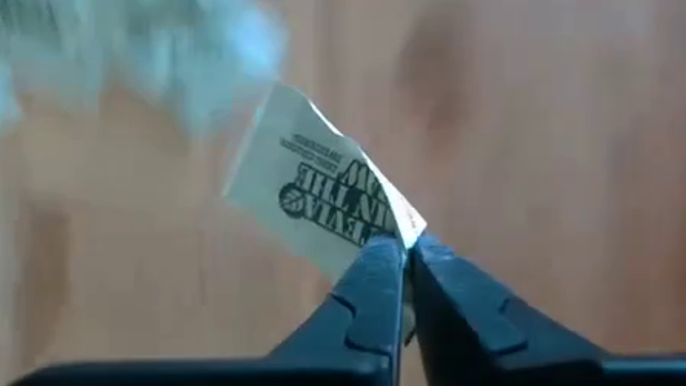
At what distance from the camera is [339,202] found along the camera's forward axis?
0.115 m

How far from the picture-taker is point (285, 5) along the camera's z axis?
140 mm

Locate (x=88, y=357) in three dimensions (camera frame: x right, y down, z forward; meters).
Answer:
(-0.068, 0.044, 0.138)

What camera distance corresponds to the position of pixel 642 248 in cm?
13.1

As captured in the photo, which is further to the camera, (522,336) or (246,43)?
(246,43)

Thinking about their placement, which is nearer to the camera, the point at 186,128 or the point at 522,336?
the point at 522,336

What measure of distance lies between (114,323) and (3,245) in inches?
1.50

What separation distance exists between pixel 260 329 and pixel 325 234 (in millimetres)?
37

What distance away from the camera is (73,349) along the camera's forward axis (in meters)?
0.138

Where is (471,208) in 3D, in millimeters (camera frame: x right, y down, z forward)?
(35, 4, 134)

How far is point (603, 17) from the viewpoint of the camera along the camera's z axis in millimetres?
135

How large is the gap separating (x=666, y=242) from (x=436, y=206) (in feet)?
0.204

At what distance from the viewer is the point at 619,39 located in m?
0.134

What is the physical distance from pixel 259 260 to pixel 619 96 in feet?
0.355

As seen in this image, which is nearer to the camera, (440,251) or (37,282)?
(440,251)

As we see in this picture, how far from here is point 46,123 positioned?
0.142 metres

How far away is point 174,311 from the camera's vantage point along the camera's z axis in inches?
5.41

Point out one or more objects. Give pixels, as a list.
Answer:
- Stevia packet (317, 188)
